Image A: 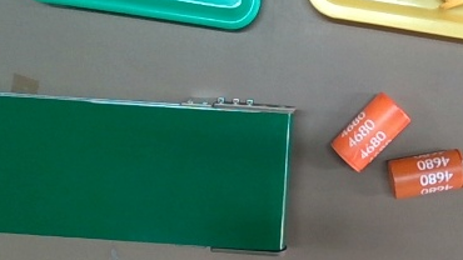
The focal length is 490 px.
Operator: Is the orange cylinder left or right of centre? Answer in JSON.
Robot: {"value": "right"}
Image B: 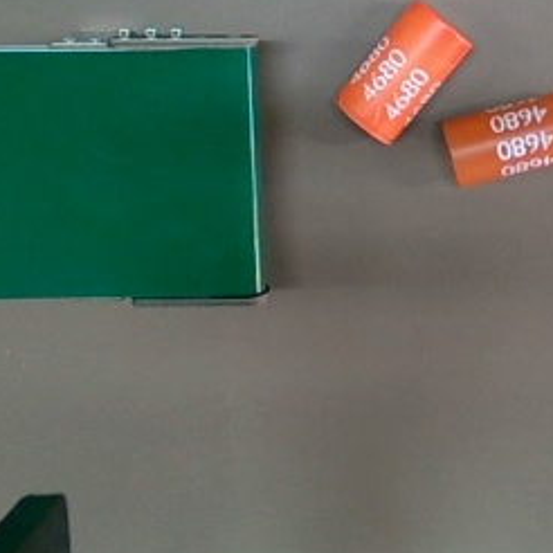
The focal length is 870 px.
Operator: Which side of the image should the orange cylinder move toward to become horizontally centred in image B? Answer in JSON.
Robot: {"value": "left"}
